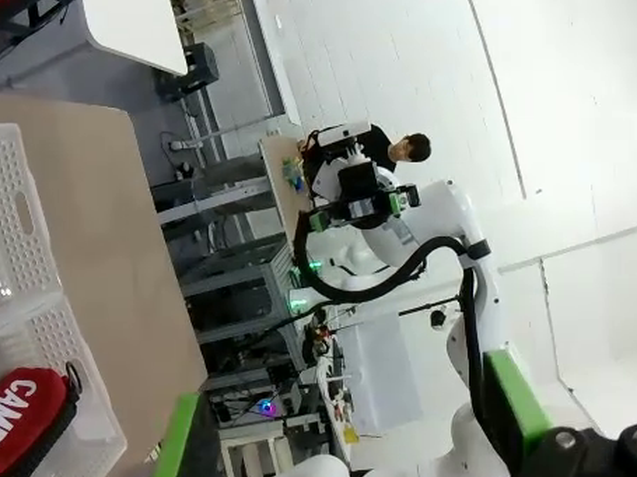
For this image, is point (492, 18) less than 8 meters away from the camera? yes
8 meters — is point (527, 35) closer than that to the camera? yes
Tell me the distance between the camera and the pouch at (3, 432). around 0.41 meters
